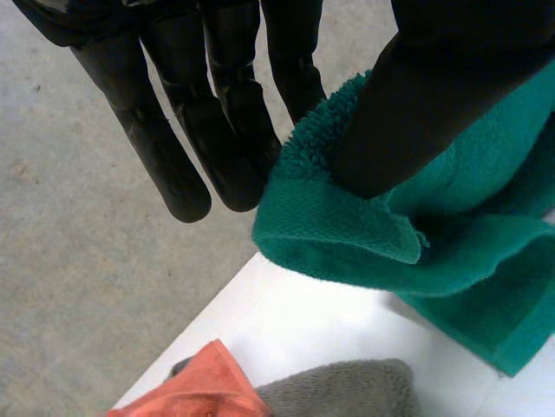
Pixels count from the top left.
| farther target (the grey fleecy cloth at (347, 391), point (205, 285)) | Point (205, 285). |
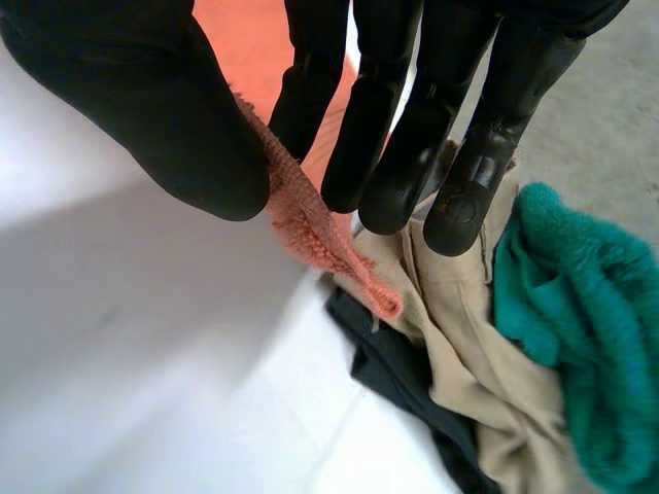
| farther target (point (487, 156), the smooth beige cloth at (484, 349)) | The smooth beige cloth at (484, 349). |
